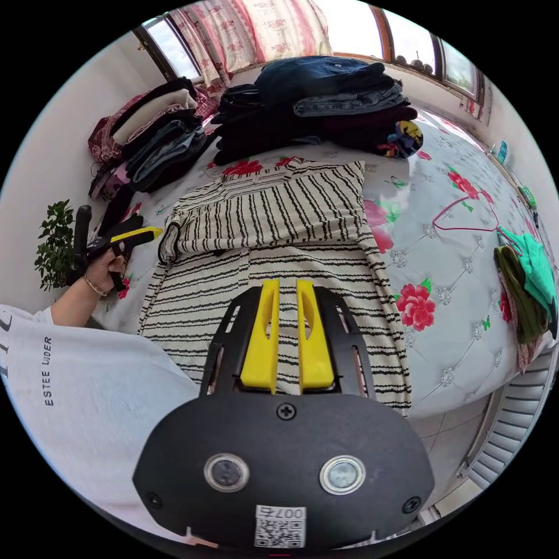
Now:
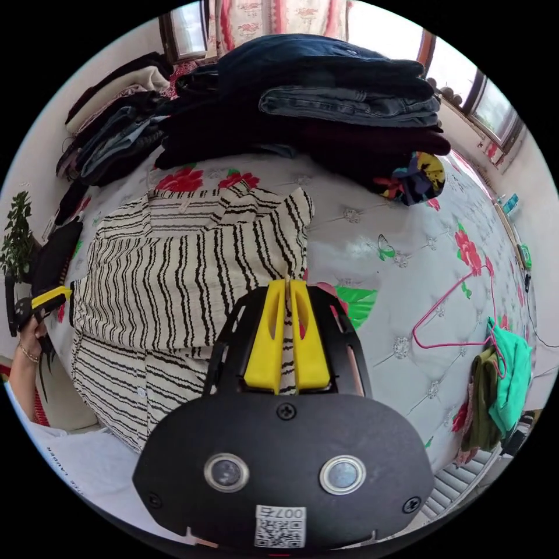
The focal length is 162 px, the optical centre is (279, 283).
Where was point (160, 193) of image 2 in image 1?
[229, 177]
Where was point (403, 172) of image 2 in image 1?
[393, 136]
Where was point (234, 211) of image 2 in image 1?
[299, 172]
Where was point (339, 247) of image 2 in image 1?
[368, 183]
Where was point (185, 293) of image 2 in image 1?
[284, 211]
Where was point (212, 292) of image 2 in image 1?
[303, 206]
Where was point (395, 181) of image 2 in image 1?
[391, 144]
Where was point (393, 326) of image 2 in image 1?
[418, 219]
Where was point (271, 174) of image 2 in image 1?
[309, 155]
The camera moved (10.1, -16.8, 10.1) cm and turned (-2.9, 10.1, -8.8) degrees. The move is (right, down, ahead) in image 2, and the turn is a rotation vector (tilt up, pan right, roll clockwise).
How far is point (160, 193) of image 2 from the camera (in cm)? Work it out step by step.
In image 1: (229, 177)
Lens distortion: too large to triangulate
Depth by eye ≈ 28.2 cm
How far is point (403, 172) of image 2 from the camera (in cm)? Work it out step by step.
In image 1: (393, 136)
Lens distortion: too large to triangulate
Depth by eye ≈ 20.9 cm
